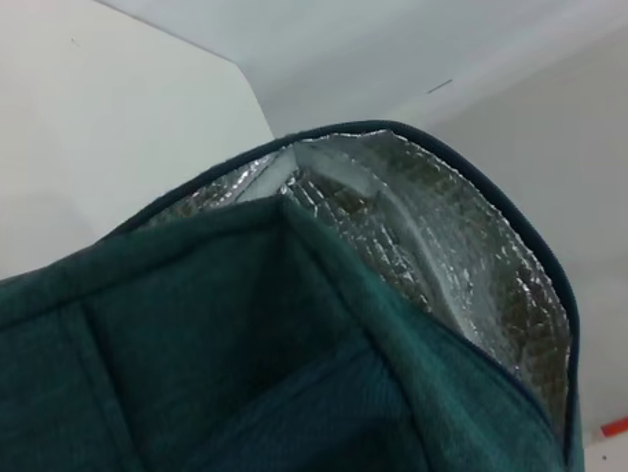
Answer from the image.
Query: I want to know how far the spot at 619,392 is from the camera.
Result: Measured from the camera, the spot at 619,392 is 5.3 feet away.
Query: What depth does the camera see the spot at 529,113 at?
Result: The spot at 529,113 has a depth from the camera of 4.7 feet.
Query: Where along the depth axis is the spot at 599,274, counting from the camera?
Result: From where the picture was taken, the spot at 599,274 is about 5.0 feet away.
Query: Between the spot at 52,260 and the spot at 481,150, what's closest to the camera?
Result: In this photo, of the spot at 52,260 and the spot at 481,150, the one closer to the camera is the spot at 52,260.
